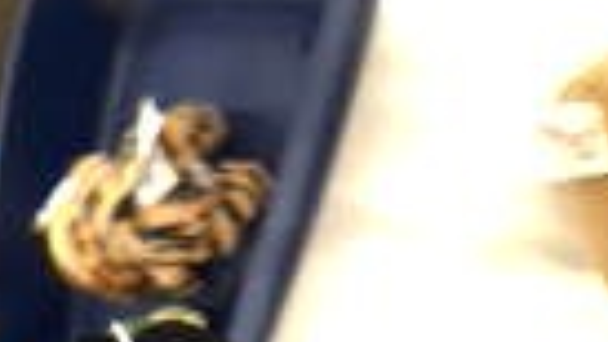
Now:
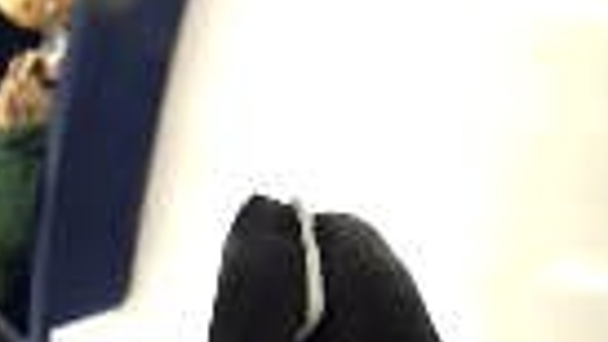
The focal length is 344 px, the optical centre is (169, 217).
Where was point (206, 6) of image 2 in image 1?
[375, 159]
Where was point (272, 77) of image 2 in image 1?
[445, 287]
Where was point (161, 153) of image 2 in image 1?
[289, 321]
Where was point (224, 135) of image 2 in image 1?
[374, 330]
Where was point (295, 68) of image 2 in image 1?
[471, 285]
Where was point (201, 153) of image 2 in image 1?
[343, 339]
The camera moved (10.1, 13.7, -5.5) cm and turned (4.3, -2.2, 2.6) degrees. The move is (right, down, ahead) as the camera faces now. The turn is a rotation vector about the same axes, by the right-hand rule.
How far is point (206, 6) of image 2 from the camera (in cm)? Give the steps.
Same point in image 1: (375, 159)
Lens distortion: too large to triangulate
Depth ≈ 23.9 cm
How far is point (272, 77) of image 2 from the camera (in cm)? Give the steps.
Same point in image 1: (445, 287)
Lens distortion: too large to triangulate
Depth ≈ 21.0 cm
